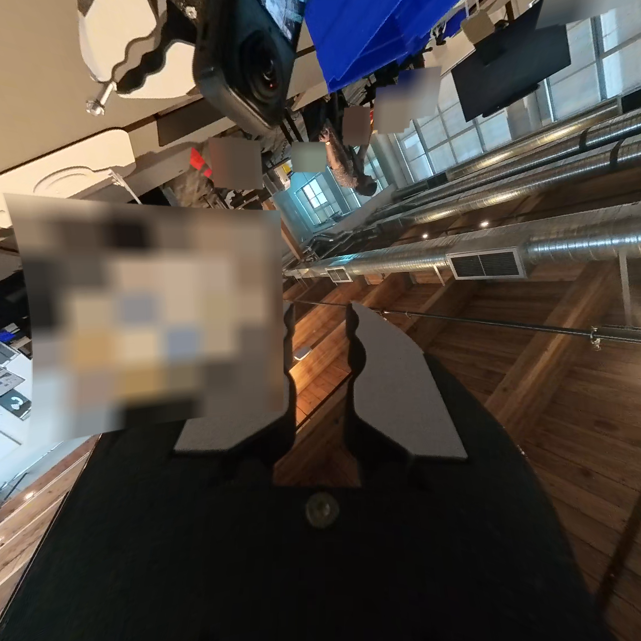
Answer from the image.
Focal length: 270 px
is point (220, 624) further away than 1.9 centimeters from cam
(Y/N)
Y

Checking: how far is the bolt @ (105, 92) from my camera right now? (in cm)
20 centimeters

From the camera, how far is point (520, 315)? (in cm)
278 centimeters

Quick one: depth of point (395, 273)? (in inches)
177 inches

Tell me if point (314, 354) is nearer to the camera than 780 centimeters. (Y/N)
Y

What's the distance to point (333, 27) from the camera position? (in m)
0.38 meters

